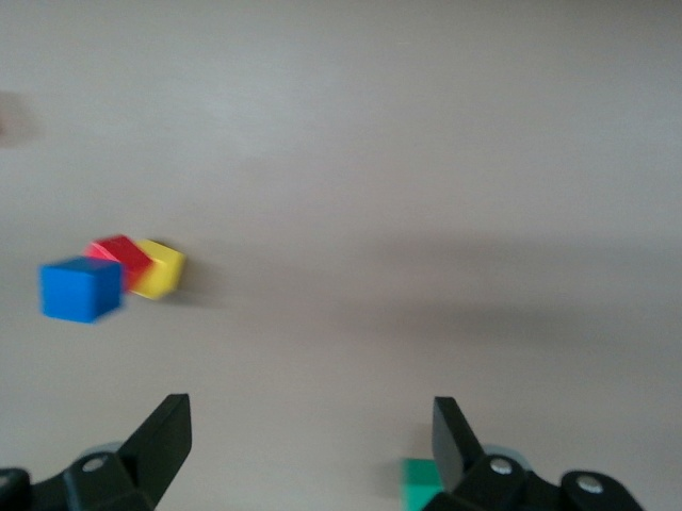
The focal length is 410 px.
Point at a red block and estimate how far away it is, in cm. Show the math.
Pixel: (119, 249)
Endpoints: (98, 239), (141, 276)
Apparent size = sqrt((141 - 98)**2 + (276 - 239)**2) = 57 px
Actual size ~ 5.5 cm
Distance = focal length * actual size / apparent size = 410 * 5.5 / 57 = 39.6 cm
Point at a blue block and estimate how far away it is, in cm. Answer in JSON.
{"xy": [81, 287], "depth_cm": 36.2}
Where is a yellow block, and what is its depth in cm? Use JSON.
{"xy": [160, 279], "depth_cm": 47.1}
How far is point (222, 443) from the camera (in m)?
0.565
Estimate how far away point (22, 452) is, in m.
0.603
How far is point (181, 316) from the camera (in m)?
0.527
